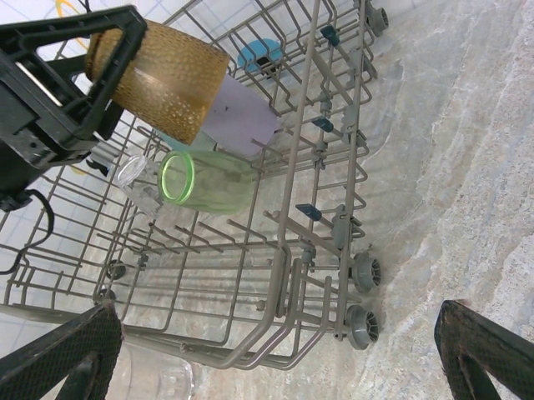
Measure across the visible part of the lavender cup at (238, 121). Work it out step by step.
Physical size ≈ 7.9 cm
Edge pixels: (223, 147), (257, 93)
Apparent size = √((257 - 223)² + (147 - 93)²) = 64 px
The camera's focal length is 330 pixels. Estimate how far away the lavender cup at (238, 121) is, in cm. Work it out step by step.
Depth = focal length × physical size / apparent size = 330 × 7.9 / 64 = 40.7 cm
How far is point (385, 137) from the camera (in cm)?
36.7
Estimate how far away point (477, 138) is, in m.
0.30
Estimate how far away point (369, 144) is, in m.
0.38
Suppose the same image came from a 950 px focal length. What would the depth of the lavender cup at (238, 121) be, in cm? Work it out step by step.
Depth = focal length × physical size / apparent size = 950 × 7.9 / 64 = 117.3 cm
